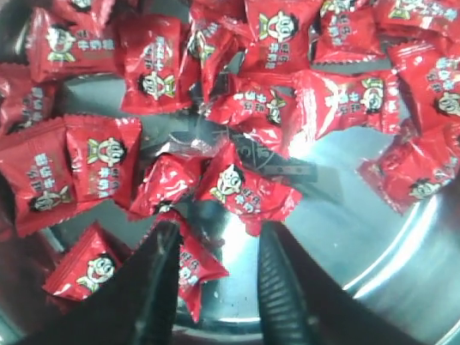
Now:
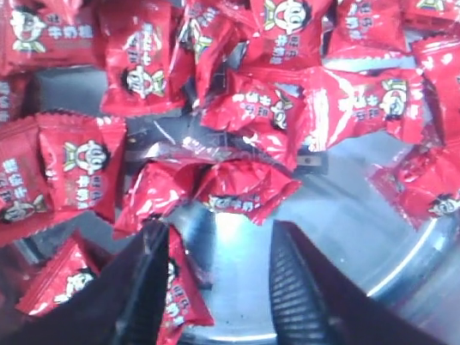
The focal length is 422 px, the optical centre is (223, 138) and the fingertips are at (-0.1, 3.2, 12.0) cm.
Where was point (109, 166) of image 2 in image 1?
[126, 159]
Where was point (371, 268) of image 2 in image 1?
[362, 251]
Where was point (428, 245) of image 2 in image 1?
[413, 228]
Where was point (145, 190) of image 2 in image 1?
[158, 179]
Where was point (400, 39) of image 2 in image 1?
[375, 44]
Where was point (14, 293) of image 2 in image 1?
[41, 274]
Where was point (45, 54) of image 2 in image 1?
[74, 63]
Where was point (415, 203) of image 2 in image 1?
[397, 188]
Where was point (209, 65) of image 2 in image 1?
[213, 69]
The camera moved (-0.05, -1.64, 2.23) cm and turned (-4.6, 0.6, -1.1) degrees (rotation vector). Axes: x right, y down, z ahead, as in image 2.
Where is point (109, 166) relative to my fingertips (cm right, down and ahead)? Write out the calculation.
In image 1: (126, 159)
Lens distortion: small
Corrected for the turn = (126, 159) rotated by (4.6, -0.6, 1.1) degrees = (121, 123)
Parallax in y = 123 − 166 = -43 px
Pixels from centre = 123 − 138 = -15 px
Depth = (focal length × move down − pixels from centre × move ahead) / parallax = (422 × (-1.64) − (-15) × 2.23) / (-43) = (-692.08 − (-33.45)) / (-43) = -658.63 / (-43) = 15.3 cm
Right of the camera = (x − centre x) × depth / focal length = (109 − 223) × 15.3 / 422 = -4.1 cm
Down from the camera = (y − centre y) × depth / focal length = (166 − 138) × 15.3 / 422 = 1.0 cm
Offset = (right, down, depth) − fingertips = (-4.1, 1.0, 15.3) − (-0.1, 3.2, 12.0) = (-4.0, -2.2, 3.3) cm
Would the fingertips close on that exact spot? no
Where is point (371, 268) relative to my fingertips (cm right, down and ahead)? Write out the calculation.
In image 1: (362, 251)
Lens distortion: small
Corrected for the turn = (362, 251) rotated by (4.6, -0.6, 1.1) degrees = (353, 218)
Parallax in y = 218 − 268 = -50 px
Pixels from centre = 218 − 138 = 80 px
Depth = (focal length × move down − pixels from centre × move ahead) / parallax = (422 × (-1.64) − 80 × 2.23) / (-50) = (-692.08 − 178.4) / (-50) = -870.48 / (-50) = 17.4 cm
Right of the camera = (x − centre x) × depth / focal length = (371 − 223) × 17.4 / 422 = 6.1 cm
Down from the camera = (y − centre y) × depth / focal length = (268 − 138) × 17.4 / 422 = 5.4 cm
Offset = (right, down, depth) − fingertips = (6.1, 5.4, 17.4) − (-0.1, 3.2, 12.0) = (6.2, 2.2, 5.4) cm
Would the fingertips close on that exact spot? no
